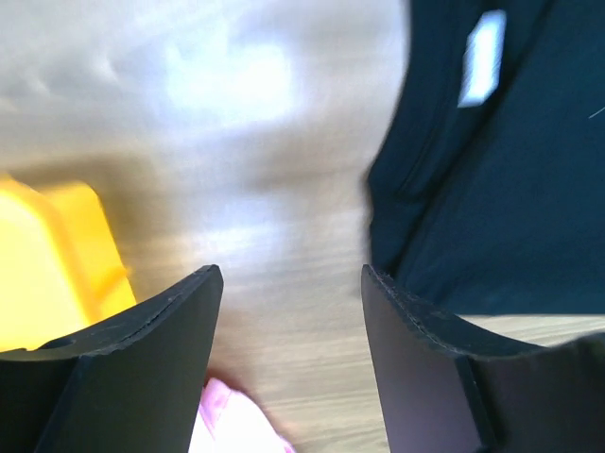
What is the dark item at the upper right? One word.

Fabric

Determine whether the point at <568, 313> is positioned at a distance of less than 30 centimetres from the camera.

Yes.

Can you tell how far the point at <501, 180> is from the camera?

19.1 centimetres.

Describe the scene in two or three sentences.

A wrist or hand-held camera looks down past two dark gripper fingers at a light wood-look surface with bright reflections. Dark folded fabric with a small white patch lies on the right, and a bright yellow object is at the left edge. Something pink and white is partly visible at the bottom.

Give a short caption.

Gripper above dark fabric on a wood-look surface

